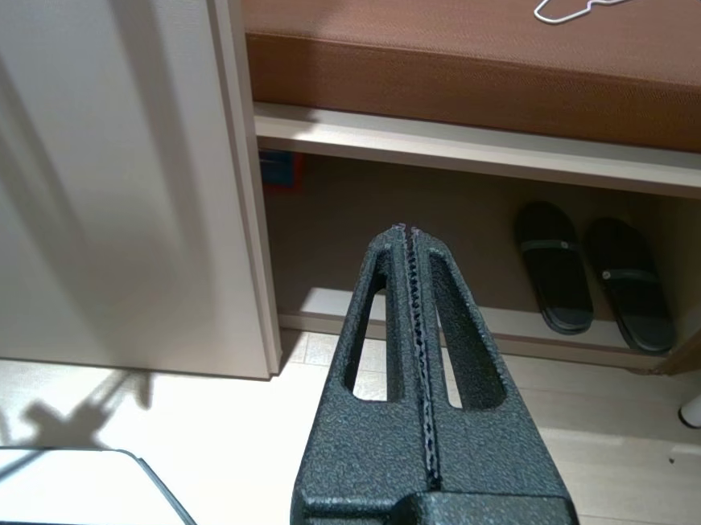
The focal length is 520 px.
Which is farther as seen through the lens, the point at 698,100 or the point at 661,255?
the point at 661,255

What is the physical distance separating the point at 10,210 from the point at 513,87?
22.18 inches

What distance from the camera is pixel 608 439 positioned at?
0.836 m

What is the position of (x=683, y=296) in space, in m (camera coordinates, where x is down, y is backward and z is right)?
(0.055, -0.830, 0.538)

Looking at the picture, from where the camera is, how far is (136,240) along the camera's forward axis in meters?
0.590

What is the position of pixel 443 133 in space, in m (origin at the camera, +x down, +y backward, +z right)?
(-0.146, -0.591, 0.103)

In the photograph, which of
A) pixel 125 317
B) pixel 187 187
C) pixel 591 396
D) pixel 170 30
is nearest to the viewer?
pixel 170 30

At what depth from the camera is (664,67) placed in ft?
1.786

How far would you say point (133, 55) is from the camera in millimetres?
410

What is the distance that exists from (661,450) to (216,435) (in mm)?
720

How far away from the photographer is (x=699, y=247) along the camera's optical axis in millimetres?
799

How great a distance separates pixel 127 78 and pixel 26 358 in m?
0.612

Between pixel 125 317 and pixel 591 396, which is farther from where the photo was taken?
pixel 591 396

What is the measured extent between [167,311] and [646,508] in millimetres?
775

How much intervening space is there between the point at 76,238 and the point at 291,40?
0.330 m

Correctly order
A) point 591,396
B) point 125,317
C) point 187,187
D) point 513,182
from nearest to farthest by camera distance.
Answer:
point 187,187
point 125,317
point 591,396
point 513,182

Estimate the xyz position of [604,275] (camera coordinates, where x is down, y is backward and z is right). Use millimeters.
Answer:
(23, -899, 441)

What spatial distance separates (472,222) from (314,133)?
1.637ft

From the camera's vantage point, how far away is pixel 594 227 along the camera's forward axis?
0.962 meters

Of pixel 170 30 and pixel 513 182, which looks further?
pixel 513 182

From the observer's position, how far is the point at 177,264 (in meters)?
0.621

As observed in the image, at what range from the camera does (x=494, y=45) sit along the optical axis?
1.800 ft

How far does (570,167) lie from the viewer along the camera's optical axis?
1.885ft
